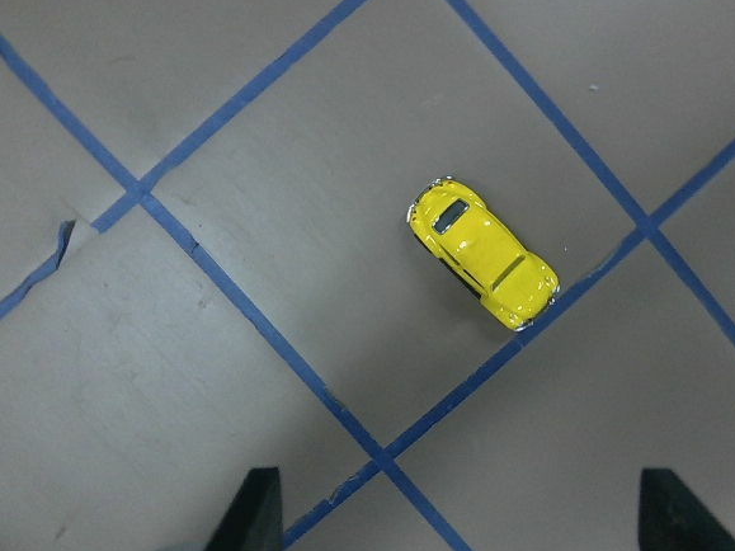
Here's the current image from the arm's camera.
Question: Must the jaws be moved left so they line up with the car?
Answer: no

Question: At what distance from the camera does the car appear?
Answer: 36.7 cm

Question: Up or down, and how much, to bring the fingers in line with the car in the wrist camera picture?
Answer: 2.5 cm up

